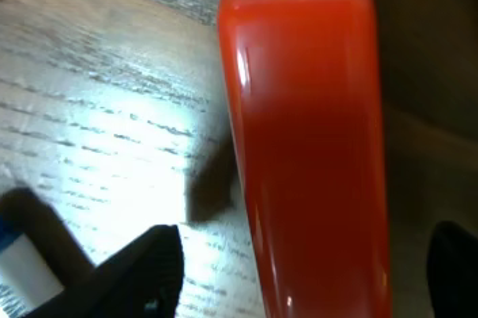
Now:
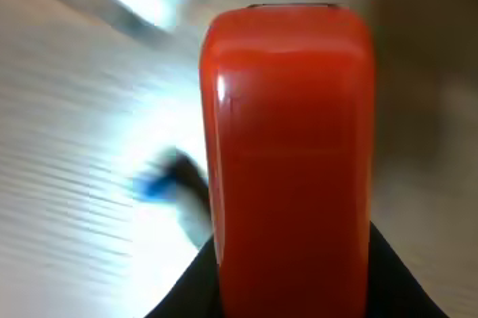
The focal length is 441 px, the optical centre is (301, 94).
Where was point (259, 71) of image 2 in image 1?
moved
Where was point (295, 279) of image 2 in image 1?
moved
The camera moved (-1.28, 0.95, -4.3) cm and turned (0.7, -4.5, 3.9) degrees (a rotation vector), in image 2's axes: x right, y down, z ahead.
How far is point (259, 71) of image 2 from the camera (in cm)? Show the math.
In image 1: it moved, so can't triangulate
Depth: about 5.5 cm
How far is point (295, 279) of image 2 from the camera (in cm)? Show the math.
In image 1: it moved, so can't triangulate
Depth: about 6.3 cm
